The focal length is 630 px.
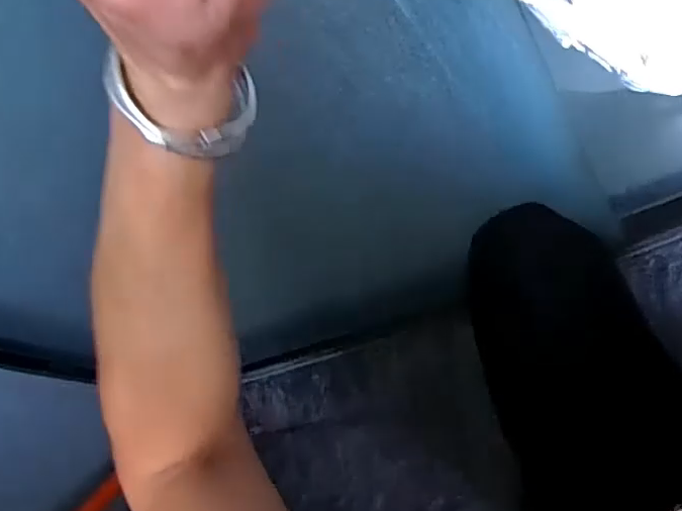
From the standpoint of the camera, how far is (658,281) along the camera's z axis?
0.73 m

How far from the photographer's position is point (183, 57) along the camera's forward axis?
0.17 meters

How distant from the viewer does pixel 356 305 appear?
82.5 cm

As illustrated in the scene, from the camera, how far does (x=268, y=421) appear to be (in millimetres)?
981

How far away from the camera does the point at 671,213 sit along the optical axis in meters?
0.70
